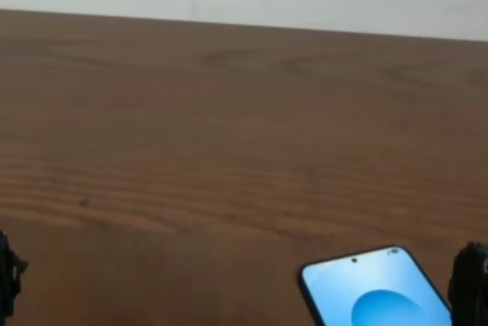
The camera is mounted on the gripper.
(1) To center the gripper's aim on the phone at pixel (380, 314), which vertical direction in the camera picture? Answer in JSON.
Solution: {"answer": "down"}
(2) Which way must you shift to be aligned with the phone at pixel (380, 314): left or right? Answer in JSON.
Solution: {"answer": "right"}
(3) What depth would a depth sensor at the camera report for the phone at pixel (380, 314) in mm? Answer in JSON.
Solution: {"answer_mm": 268}
